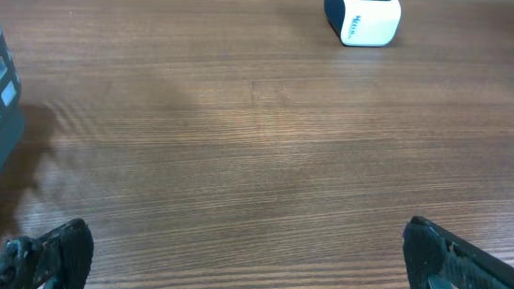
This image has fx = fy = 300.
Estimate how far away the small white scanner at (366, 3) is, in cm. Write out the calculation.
Physical span ≈ 11.4 cm
Edge pixels: (324, 3), (398, 3)
Span in the image = 398 - 324 = 74 px
Distance from the camera = focal length × physical span / span in the image = 300 × 11.4 / 74 = 46.2 cm
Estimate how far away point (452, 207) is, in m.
0.274
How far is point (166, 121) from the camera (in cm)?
31.4
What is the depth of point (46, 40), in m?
0.396
